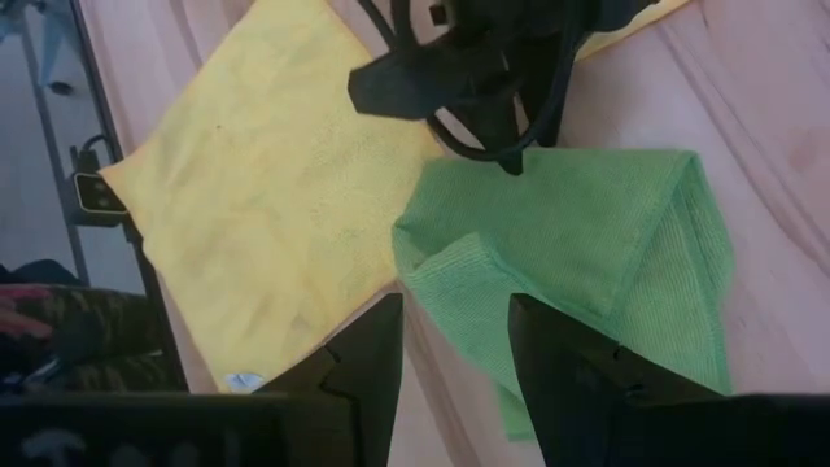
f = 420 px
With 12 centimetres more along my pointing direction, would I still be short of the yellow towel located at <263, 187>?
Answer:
yes
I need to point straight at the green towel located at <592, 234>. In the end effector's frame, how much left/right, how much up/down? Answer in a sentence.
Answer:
The sideways and vertical offset from the gripper's axis to the green towel located at <592, 234> is 10.1 centimetres to the right and 3.7 centimetres down.
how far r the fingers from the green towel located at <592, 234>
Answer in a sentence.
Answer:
That's about 18.9 centimetres.
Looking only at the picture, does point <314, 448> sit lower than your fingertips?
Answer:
Yes.
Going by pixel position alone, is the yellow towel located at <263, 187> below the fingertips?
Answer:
No.
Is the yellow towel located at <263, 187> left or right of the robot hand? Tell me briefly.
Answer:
Left, as far as I can tell.
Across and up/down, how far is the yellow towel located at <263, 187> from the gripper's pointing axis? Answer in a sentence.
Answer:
Move 14.6 centimetres to the left and 3.4 centimetres down.
